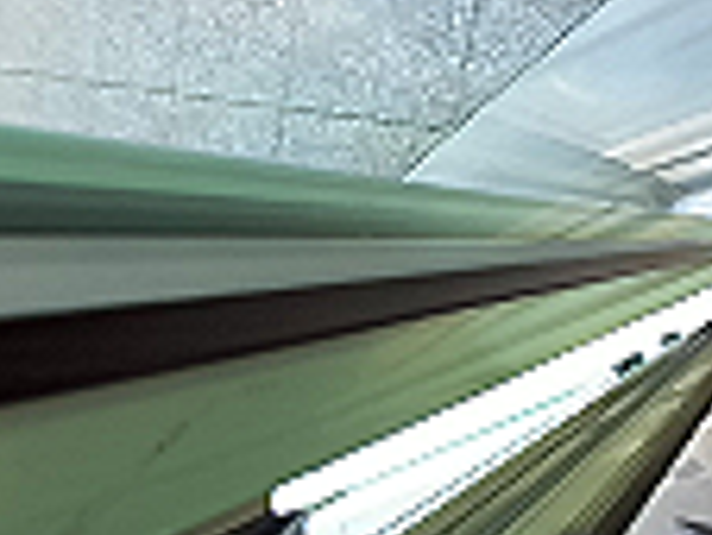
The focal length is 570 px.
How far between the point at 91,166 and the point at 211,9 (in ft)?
4.551

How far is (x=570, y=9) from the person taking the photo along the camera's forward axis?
3.081 feet

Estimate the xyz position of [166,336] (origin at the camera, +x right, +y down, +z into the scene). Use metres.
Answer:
(-0.045, 0.017, 0.141)

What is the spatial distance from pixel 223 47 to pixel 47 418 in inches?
54.78

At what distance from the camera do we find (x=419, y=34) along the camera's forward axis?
3.564 feet

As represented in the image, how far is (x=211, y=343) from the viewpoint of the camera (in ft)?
0.488

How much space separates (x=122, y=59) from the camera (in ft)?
5.278

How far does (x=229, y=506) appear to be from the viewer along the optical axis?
163mm

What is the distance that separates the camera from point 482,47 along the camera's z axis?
1.035 meters

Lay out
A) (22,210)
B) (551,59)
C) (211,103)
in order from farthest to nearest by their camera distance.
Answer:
(211,103) > (551,59) > (22,210)

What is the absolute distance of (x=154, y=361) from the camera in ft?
0.455

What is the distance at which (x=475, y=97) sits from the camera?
3.538 feet

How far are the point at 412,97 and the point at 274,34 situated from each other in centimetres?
38.0

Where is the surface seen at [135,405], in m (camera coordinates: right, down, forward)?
(-0.054, 0.034, 0.145)

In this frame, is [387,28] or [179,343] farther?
[387,28]

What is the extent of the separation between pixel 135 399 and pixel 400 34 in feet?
3.575

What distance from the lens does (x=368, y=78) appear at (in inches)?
45.91

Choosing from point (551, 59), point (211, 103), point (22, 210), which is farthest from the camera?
point (211, 103)

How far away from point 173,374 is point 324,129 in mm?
1159

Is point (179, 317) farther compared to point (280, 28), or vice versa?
point (280, 28)

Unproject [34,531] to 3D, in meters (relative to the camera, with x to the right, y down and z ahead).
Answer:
(-0.073, 0.061, 0.137)

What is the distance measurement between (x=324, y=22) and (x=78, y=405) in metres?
1.194

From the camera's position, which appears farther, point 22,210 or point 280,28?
point 280,28
